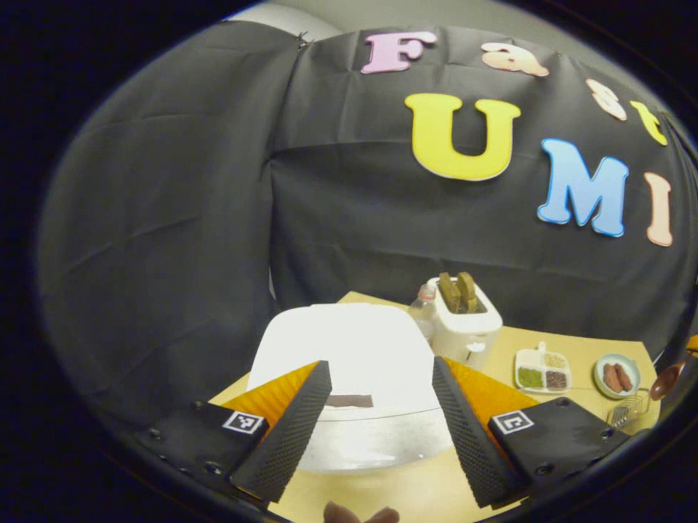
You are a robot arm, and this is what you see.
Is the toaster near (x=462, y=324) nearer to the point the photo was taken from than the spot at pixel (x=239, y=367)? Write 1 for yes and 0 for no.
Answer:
1
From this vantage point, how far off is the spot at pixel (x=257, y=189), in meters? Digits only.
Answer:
0.823
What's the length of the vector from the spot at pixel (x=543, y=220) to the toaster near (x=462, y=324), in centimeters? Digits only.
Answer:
46.3
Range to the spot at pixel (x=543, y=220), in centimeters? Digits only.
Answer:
49.4
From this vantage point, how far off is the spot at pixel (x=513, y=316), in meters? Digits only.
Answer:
0.616
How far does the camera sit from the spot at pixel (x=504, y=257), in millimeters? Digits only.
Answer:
584
